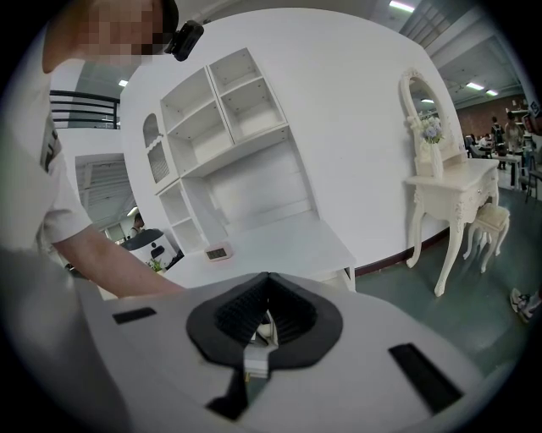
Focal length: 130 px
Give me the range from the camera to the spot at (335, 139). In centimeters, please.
69.6
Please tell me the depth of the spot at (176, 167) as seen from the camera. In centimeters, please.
66.1
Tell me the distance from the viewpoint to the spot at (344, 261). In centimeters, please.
31.8
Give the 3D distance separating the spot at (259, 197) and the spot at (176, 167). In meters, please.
0.589
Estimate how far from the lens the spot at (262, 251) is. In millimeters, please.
557
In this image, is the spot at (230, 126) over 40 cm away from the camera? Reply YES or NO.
YES
